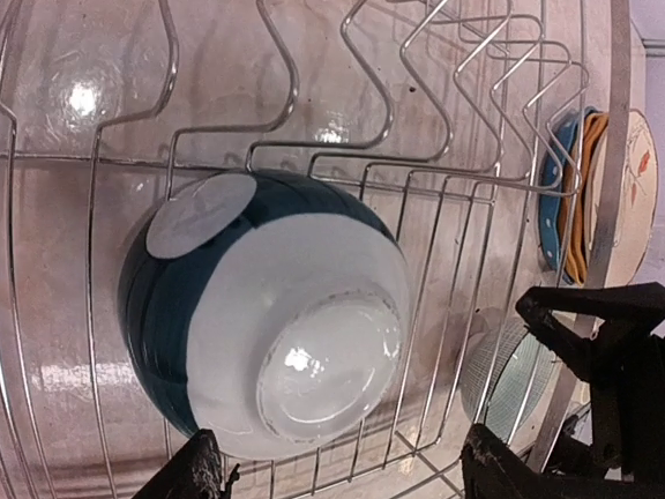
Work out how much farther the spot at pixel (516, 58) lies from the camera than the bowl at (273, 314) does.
~0.187 m.
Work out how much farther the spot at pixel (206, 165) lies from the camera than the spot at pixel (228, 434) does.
~0.064 m.
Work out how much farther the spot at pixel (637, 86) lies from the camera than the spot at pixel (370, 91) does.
~0.312 m.
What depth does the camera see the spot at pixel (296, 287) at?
~0.109 m.
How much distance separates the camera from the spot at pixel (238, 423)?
~0.110 m.
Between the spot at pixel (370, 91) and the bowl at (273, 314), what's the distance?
~0.158 m.
